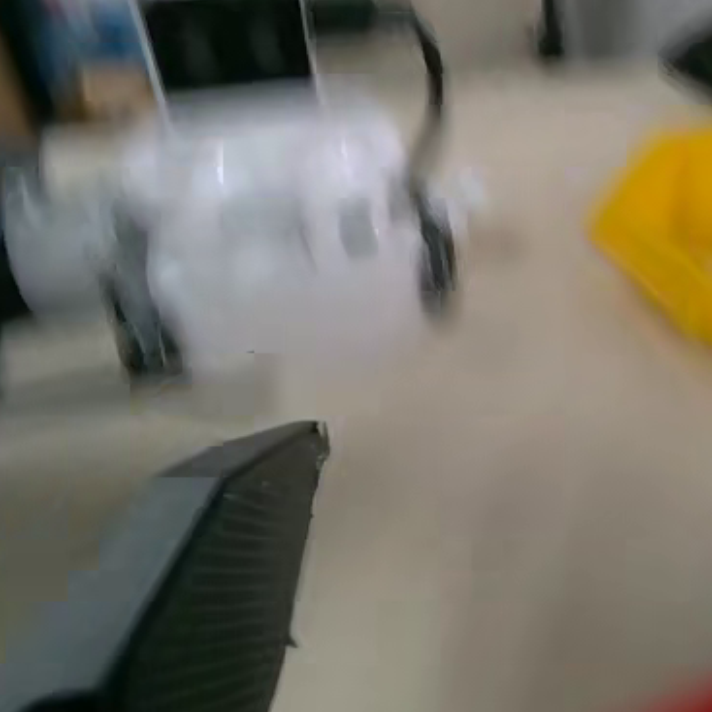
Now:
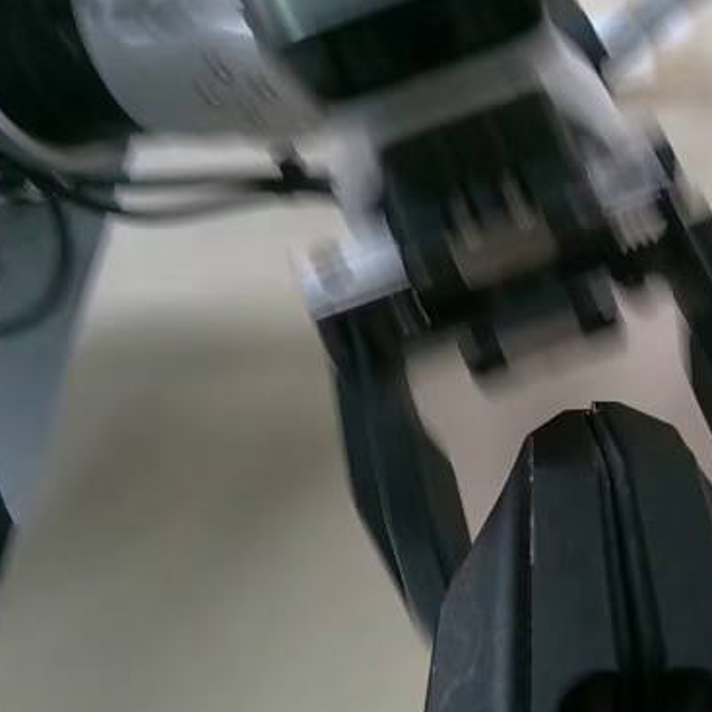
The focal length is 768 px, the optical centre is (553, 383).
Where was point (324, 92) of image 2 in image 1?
moved
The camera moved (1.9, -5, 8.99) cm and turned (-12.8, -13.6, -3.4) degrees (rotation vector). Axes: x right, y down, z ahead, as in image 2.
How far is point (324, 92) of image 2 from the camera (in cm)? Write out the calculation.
In image 1: it moved, so can't triangulate
Depth by eye ≈ 11.3 cm
